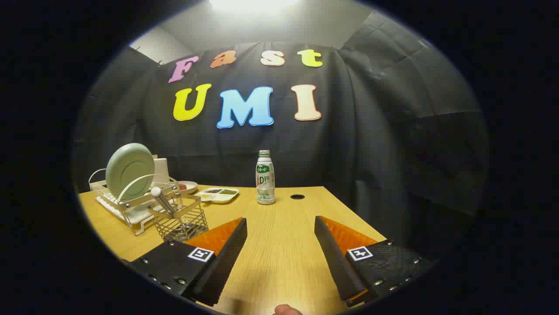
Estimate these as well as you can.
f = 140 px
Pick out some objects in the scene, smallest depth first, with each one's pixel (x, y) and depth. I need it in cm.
white green bottle: [265, 174], 44.8 cm
white divided plate: [216, 197], 45.2 cm
white divided plate: [191, 186], 58.0 cm
colorful letter cutout: [180, 113], 72.8 cm
colorful letter cutout: [270, 57], 77.7 cm
colorful letter cutout: [258, 101], 77.9 cm
colorful letter cutout: [307, 110], 79.4 cm

